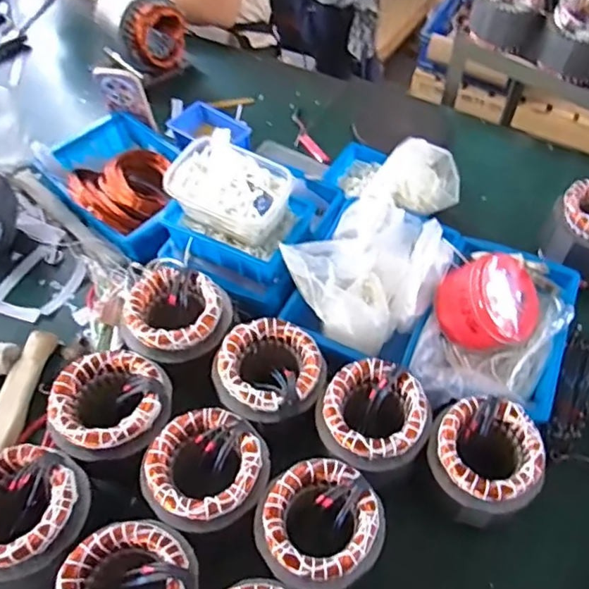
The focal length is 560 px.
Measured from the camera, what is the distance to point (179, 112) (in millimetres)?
1280

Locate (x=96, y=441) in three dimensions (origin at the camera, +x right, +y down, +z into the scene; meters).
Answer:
(-0.235, 0.177, 0.686)

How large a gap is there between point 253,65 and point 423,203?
720 millimetres

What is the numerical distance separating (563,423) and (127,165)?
88.3cm

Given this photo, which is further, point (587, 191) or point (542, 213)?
point (542, 213)

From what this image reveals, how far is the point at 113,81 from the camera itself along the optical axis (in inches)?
43.32

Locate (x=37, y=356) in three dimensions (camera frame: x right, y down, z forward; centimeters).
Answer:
(-38.9, 9.7, 89.9)

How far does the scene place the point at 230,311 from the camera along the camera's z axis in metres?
0.83

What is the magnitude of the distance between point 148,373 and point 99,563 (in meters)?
0.23

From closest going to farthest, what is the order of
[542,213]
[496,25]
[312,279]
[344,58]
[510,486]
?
1. [510,486]
2. [312,279]
3. [542,213]
4. [496,25]
5. [344,58]

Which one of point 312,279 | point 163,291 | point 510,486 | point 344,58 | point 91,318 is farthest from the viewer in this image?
point 344,58

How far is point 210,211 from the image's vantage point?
832mm

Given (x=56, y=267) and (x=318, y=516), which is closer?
(x=318, y=516)

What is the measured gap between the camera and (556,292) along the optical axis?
837 millimetres

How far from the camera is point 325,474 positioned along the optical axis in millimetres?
658

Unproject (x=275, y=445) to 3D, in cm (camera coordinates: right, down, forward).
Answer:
(-2.4, 19.3, 70.8)

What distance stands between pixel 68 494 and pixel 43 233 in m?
0.57

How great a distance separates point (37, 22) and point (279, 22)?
0.72m

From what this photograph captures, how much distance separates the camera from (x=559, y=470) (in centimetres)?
78.5

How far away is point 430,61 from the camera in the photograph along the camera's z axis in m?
2.59

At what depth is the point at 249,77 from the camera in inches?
55.03

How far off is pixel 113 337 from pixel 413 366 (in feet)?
1.57

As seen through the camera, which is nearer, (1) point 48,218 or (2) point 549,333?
(2) point 549,333
